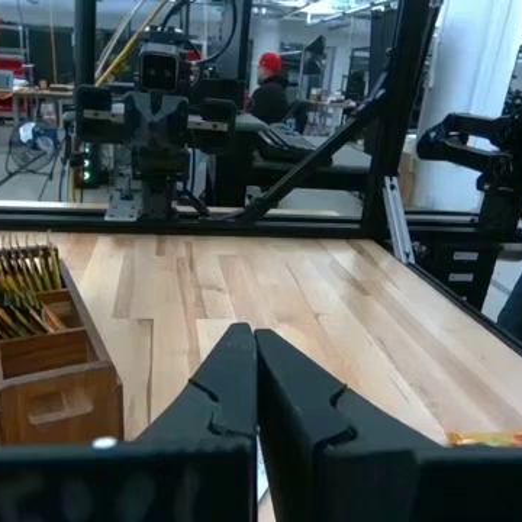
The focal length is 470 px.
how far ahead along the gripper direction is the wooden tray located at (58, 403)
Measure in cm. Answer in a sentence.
Looking down the gripper's axis, the fingertips are behind the wooden tray located at (58, 403) by 17.1 cm.
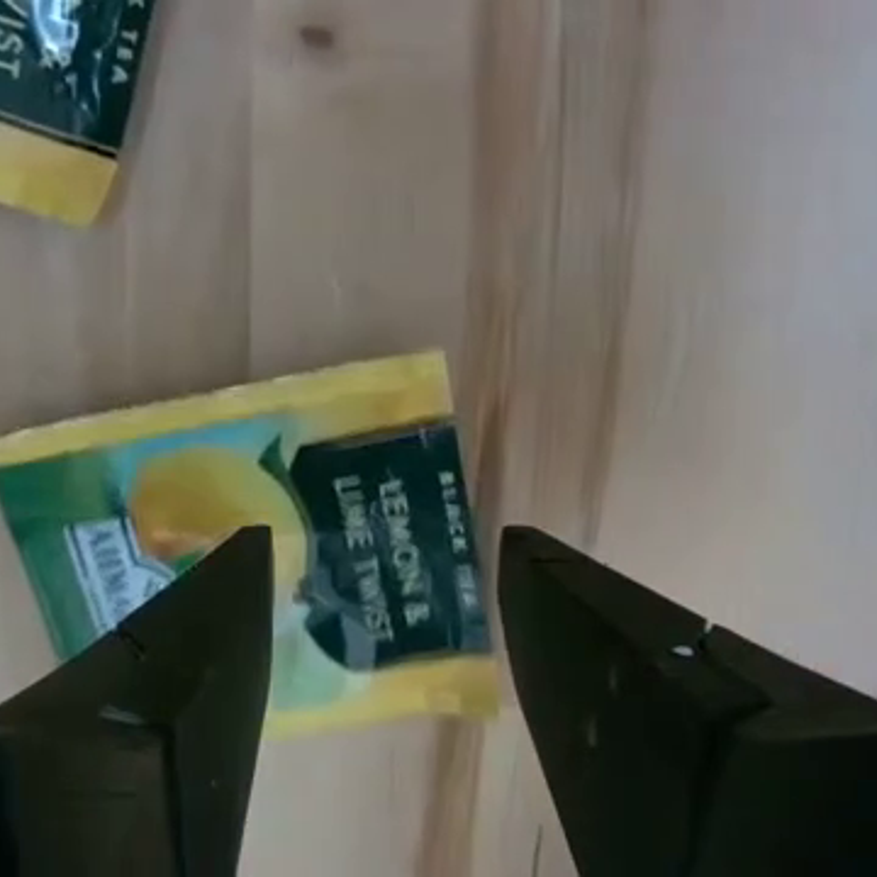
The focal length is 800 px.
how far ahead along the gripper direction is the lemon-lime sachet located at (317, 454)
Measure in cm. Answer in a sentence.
Looking down the gripper's axis, the fingertips are behind the lemon-lime sachet located at (317, 454) by 2.2 cm.
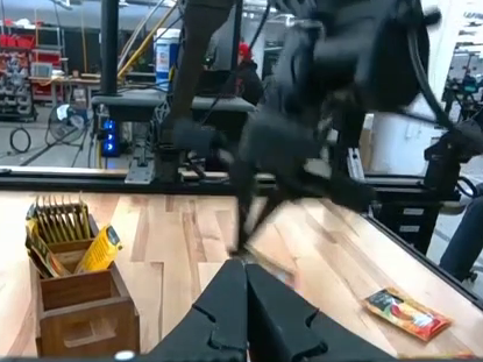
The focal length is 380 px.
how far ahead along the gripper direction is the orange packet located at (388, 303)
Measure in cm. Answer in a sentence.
Looking down the gripper's axis, the fingertips are behind the orange packet located at (388, 303) by 32.3 cm.
